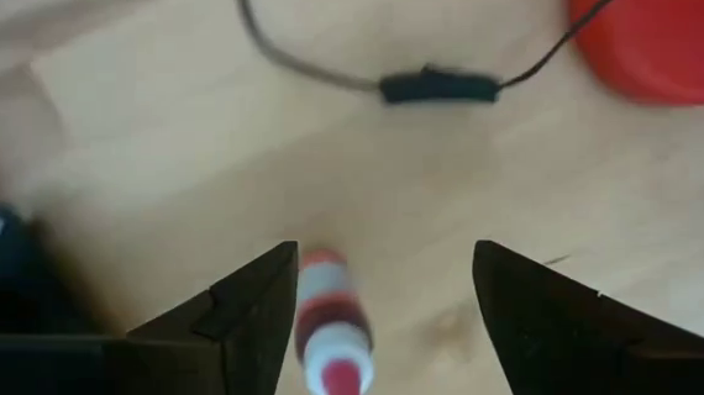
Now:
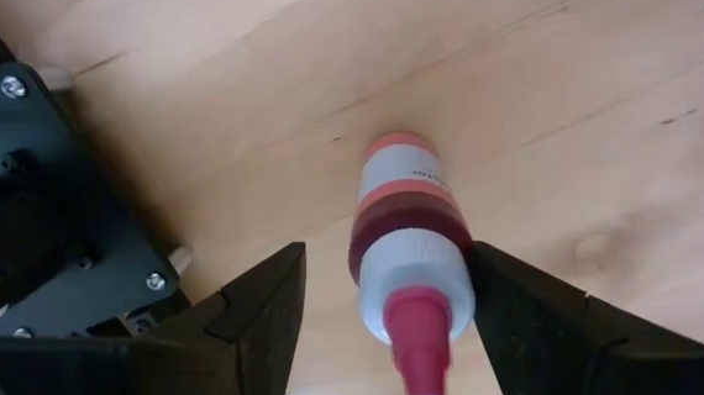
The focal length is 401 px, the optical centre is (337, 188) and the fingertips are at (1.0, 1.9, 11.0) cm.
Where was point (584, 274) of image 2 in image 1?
[444, 344]
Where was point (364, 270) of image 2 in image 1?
[306, 355]
